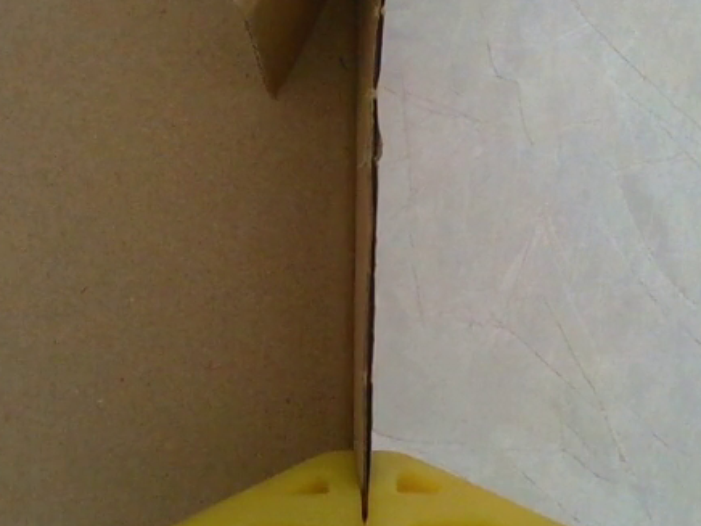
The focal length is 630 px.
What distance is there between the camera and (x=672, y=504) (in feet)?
0.632

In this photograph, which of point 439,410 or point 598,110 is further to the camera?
point 598,110

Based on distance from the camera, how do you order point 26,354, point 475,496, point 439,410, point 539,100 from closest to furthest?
point 475,496 < point 26,354 < point 439,410 < point 539,100

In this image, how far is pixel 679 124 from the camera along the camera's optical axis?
207 millimetres

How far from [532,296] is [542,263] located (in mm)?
10

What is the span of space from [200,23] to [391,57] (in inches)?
2.13

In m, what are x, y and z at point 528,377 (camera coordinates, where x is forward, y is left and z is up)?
(0.176, -0.049, -0.032)

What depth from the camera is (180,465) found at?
12.5 cm

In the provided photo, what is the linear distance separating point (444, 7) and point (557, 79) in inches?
1.64

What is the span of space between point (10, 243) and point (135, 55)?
46 mm

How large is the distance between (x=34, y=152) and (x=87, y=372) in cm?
4.6

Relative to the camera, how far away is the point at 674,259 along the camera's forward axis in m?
0.201

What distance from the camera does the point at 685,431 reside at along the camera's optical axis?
0.647 ft

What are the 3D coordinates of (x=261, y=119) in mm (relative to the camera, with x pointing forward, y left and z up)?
(135, 19, 31)

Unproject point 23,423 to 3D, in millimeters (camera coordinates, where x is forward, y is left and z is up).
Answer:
(121, 62, -31)

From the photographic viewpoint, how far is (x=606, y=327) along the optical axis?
0.188 meters

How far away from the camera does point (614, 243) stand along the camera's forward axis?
7.56 inches

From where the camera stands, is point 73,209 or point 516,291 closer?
point 73,209

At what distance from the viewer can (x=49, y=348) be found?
0.123m

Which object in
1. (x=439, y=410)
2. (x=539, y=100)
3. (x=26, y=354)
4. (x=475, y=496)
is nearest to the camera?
(x=475, y=496)

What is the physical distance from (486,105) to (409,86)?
0.025 meters

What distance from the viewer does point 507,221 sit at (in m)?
0.177

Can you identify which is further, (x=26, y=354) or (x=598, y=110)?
(x=598, y=110)
